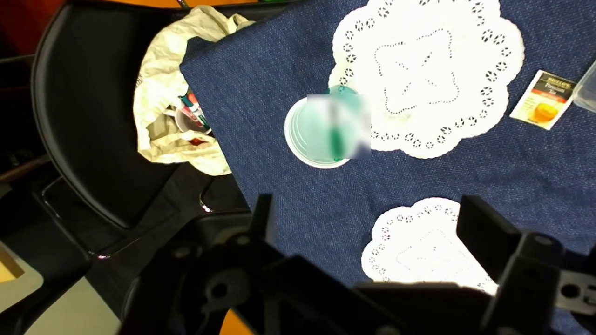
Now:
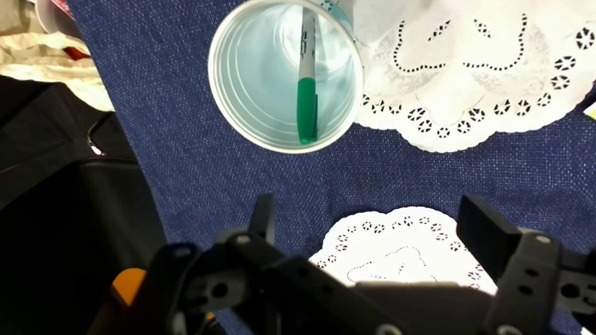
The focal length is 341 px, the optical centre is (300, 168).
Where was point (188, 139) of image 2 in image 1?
[275, 178]
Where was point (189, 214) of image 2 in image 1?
[280, 231]
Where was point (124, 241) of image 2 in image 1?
hidden
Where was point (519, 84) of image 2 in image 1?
[464, 108]
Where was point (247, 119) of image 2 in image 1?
[306, 155]
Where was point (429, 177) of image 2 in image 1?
[431, 176]
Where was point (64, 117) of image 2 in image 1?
[174, 192]
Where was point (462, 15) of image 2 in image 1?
[416, 78]
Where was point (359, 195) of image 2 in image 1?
[389, 197]
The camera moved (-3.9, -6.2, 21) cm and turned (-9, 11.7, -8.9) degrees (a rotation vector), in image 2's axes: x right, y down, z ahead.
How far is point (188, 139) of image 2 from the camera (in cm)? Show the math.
Match in image 1: (275, 178)
Lens distortion: small
Without the rotation = (275, 178) rotated by (9, -11.7, 8.9) degrees = (205, 114)
Disparity in y = 114 - 139 = -25 px
Pixels from centre = 114 - 168 = -54 px
Depth = (focal length · move down - pixels from centre · move ahead) / disparity = (341 · (-6.2) - (-54) · 21) / (-25) = (-2114.2 - (-1134)) / (-25) = -980.2 / (-25) = 39.2 cm
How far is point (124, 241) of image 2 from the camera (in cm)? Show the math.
Match in image 1: hidden, so can't triangulate
Estimated depth ≈ 95.4 cm
